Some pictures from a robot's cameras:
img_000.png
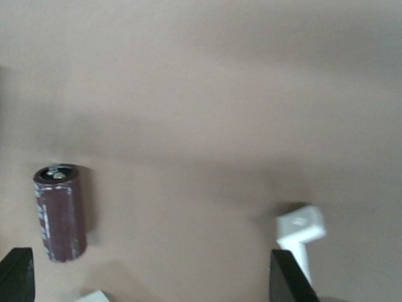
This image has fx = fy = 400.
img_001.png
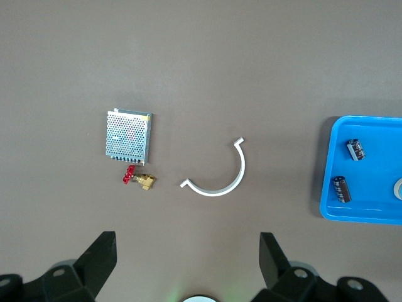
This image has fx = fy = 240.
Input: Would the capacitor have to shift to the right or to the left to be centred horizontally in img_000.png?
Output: right
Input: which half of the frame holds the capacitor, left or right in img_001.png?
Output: right
